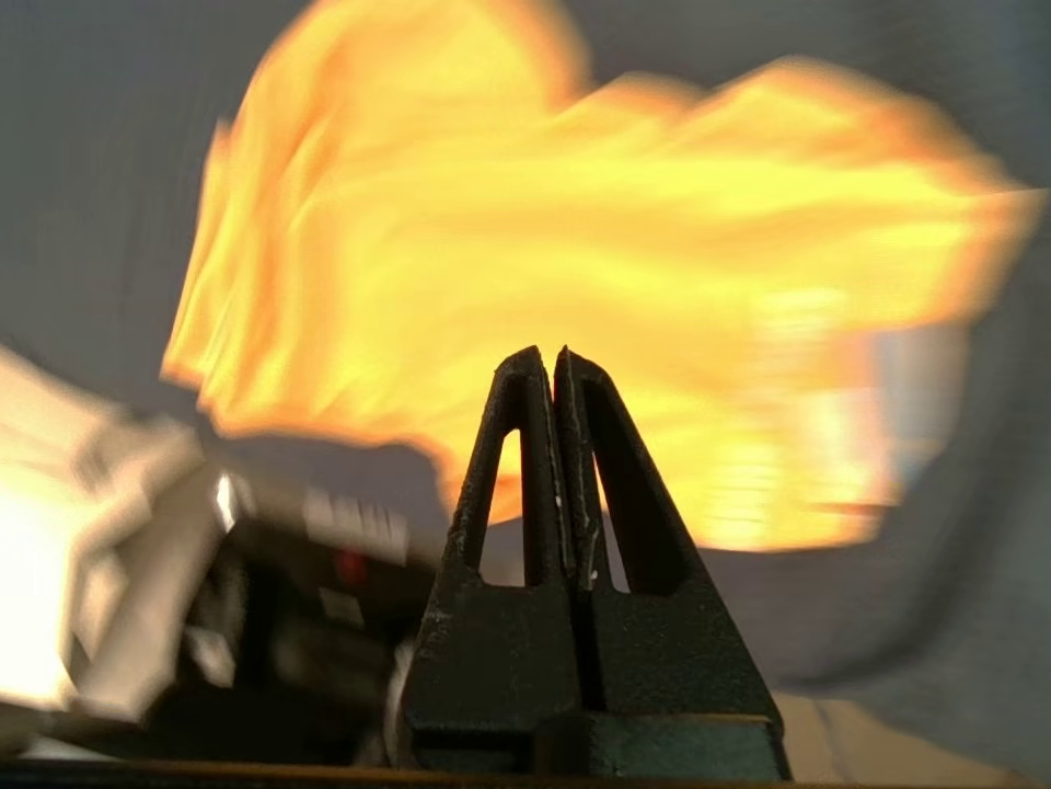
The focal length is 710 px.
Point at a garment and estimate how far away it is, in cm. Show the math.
Position in the image: (572, 251)
Edge pixels: (204, 184), (962, 363)
Span in pixels = √((962 - 204)² + (363 - 184)²) = 779 px
Actual span ≈ 31.3 cm
Distance = focal length × actual span / span in pixels = 710 × 31.3 / 779 = 28.5 cm
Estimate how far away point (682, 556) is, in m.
0.089
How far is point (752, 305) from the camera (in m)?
0.266
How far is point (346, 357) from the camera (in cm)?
30.2
